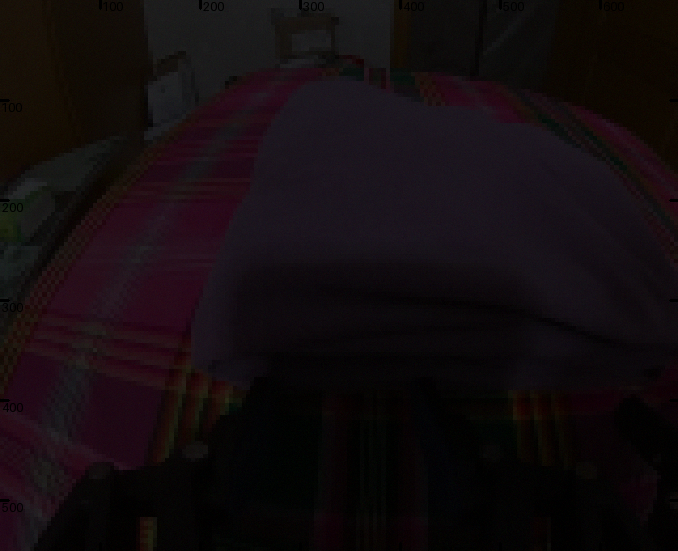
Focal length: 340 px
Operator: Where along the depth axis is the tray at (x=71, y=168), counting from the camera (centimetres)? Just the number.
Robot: 57.0
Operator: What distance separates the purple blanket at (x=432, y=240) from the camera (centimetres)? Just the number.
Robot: 9.5
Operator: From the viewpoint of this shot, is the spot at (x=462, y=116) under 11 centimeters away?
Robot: Nope
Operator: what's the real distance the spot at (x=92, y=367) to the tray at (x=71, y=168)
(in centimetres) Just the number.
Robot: 73.2
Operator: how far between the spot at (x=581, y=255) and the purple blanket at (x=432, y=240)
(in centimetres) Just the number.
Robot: 6.4
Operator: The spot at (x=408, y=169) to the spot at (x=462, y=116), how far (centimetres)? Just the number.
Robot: 8.2
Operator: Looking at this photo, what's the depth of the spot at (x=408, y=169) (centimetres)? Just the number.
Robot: 12.3
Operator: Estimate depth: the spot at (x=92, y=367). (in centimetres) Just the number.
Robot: 12.1
